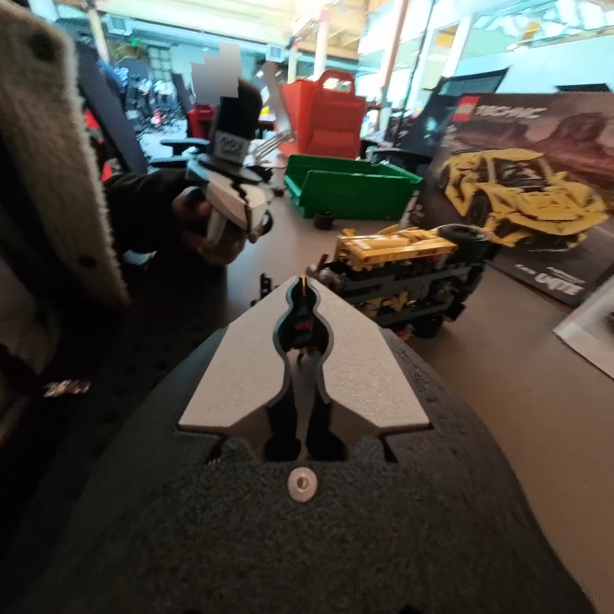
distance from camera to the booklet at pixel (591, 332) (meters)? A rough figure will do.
roughly 0.31 meters

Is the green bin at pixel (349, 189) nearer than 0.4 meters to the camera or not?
no

